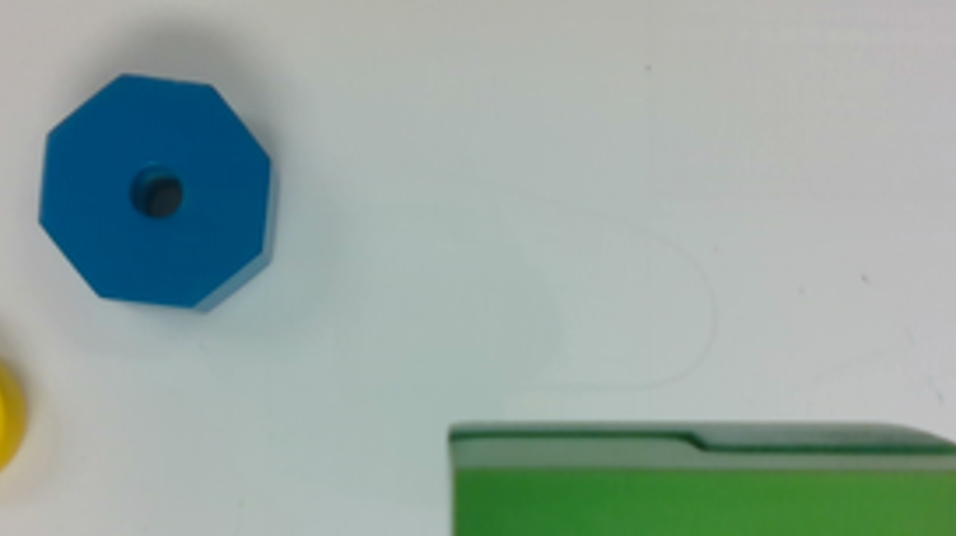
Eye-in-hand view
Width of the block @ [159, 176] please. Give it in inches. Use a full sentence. From the image, the width of the block @ [159, 176] is estimated at 2.8 inches.
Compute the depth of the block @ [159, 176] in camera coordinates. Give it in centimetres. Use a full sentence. In this image, the depth of the block @ [159, 176] is roughly 34.8 centimetres.
